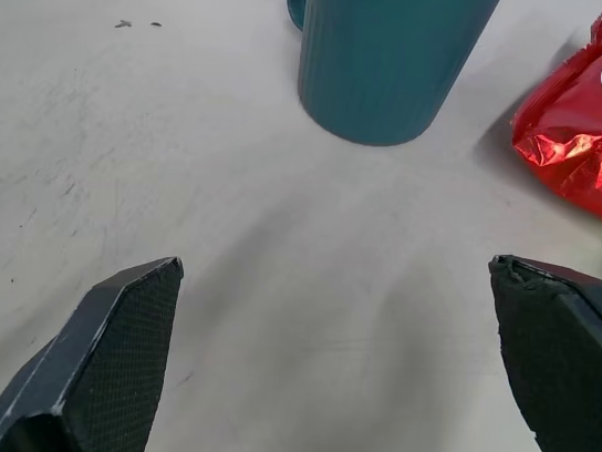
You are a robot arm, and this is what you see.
> I need to know which is nearer the camera, the spot at <527, 285> or the spot at <224, 236>.
The spot at <527, 285>.
> Which is farther away in this picture, the spot at <593, 86> or the spot at <364, 334>?
The spot at <593, 86>.
> Which of these two is further from the camera: the spot at <415, 337>, the spot at <26, 104>?
The spot at <26, 104>.
> Range to the spot at <339, 253>? No need to be exact. Say it as you would aloud.
One hundred fifty-three millimetres.
> Next, the distance between the spot at <26, 104> and the spot at <593, 86>. No need to be exact. Say it as you would aloud.
Two hundred thirty millimetres.
